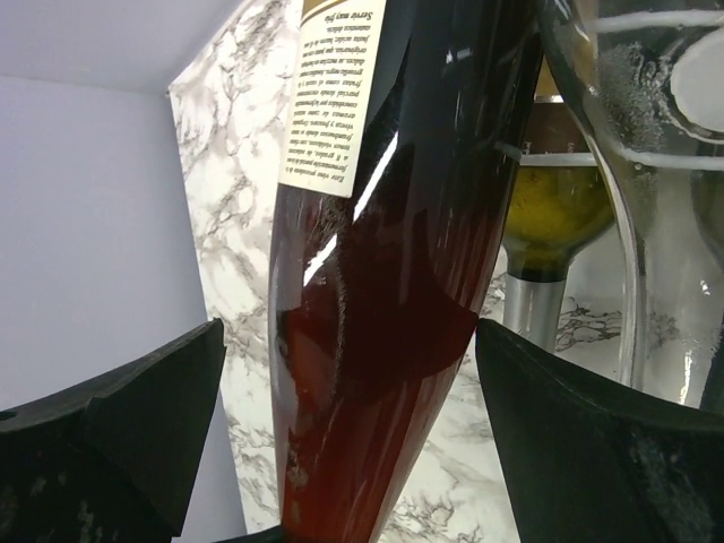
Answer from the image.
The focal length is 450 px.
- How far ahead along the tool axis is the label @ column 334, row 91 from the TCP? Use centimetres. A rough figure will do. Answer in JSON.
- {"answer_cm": 3}
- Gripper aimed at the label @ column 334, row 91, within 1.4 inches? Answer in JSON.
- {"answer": false}
